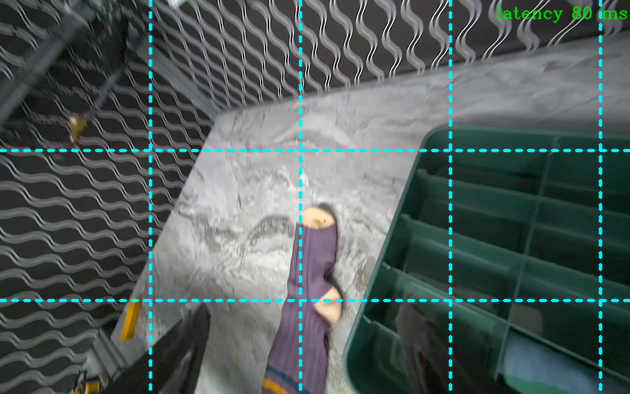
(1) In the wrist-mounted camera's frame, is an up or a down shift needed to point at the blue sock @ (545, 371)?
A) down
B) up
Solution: A) down
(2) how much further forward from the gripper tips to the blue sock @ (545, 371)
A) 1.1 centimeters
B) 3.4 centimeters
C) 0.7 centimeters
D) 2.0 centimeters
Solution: B) 3.4 centimeters
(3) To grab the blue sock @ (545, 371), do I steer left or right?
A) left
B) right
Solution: B) right
